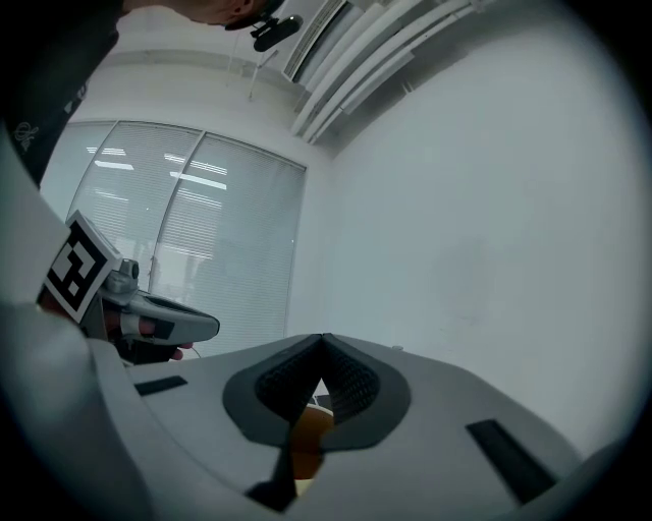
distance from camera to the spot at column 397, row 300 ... 29 in
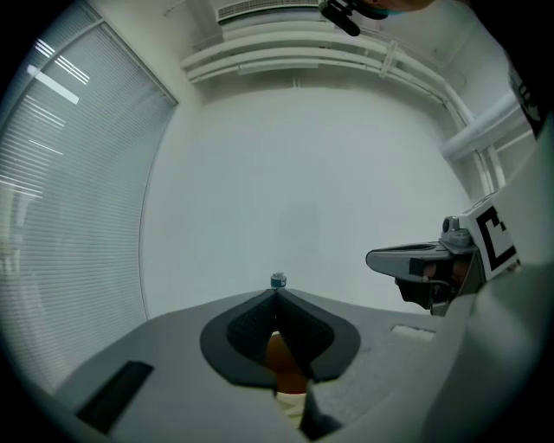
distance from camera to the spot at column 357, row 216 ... 31 in
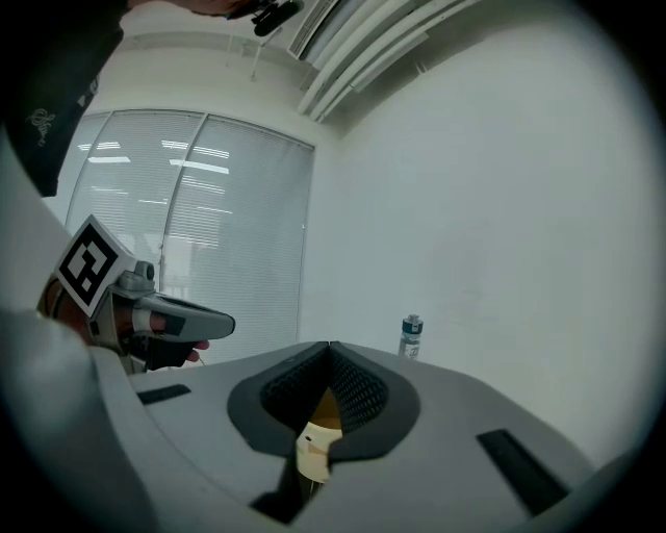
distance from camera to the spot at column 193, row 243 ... 35 in
